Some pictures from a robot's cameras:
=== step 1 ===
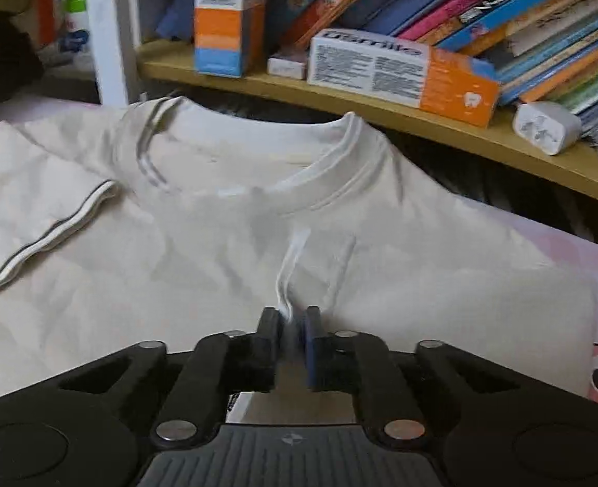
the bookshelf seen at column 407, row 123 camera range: 10.3 in
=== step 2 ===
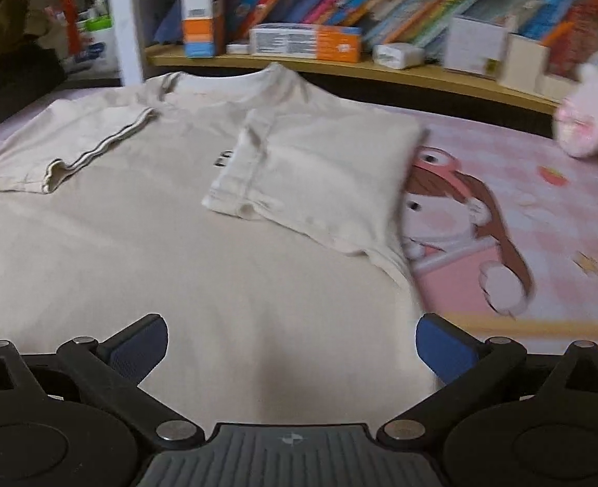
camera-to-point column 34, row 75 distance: 19.3 in
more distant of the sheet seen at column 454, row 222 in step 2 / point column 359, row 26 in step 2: point column 359, row 26 in step 2
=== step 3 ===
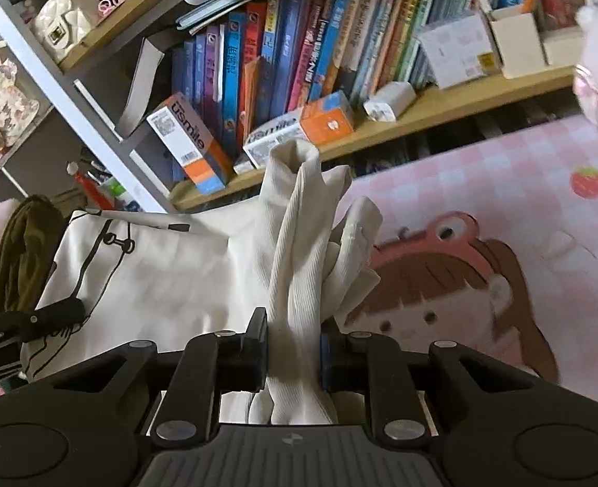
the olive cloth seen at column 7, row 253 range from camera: 20.5 in
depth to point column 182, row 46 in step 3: 18.7 in
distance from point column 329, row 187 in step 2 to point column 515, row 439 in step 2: 10.3 in
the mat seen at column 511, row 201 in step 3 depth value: 12.0 in
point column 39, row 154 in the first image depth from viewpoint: 9.8 in
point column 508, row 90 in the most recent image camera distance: 13.9 in
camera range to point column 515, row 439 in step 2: 2.0 in
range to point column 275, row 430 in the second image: 2.2 in
